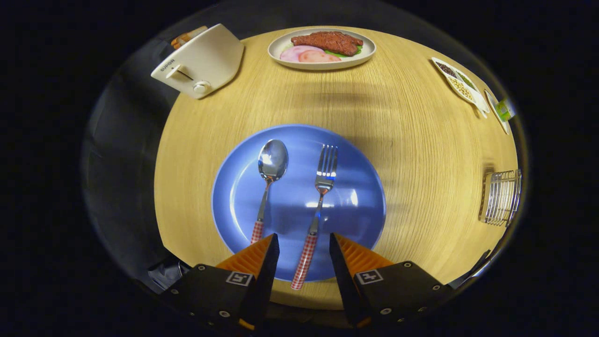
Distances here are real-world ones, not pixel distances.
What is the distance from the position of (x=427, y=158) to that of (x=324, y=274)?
0.223 m

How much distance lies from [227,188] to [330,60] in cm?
28.8

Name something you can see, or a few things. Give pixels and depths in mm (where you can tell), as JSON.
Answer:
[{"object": "oval white dish", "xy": [281, 49]}, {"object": "wire cutlery holder", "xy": [500, 197]}, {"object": "cream toaster", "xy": [200, 60]}, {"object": "spoon", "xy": [267, 187], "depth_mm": 190}, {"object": "divided snack tray", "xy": [479, 100]}, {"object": "big blue plate", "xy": [355, 187], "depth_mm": 166}]

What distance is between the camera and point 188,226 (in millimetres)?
245

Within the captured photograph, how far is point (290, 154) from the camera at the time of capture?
0.189 meters

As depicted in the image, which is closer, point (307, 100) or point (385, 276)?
point (385, 276)

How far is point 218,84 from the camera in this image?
0.216m

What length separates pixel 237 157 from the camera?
18.7 cm

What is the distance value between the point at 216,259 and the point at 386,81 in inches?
18.99

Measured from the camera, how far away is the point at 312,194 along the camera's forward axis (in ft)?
0.598

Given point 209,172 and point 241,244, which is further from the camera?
point 209,172

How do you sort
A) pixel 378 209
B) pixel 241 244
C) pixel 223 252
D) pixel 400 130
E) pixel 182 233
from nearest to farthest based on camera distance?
pixel 378 209, pixel 400 130, pixel 241 244, pixel 223 252, pixel 182 233

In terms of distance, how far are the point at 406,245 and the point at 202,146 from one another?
0.381 meters

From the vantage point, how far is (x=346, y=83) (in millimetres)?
189

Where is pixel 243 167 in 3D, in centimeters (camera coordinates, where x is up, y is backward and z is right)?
(1.2, -19.8, -8.2)

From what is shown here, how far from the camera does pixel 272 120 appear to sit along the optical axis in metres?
0.210

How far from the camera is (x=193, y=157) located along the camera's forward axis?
243 mm

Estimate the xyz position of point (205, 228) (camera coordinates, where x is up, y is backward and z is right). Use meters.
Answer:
(-0.118, -0.232, -0.187)
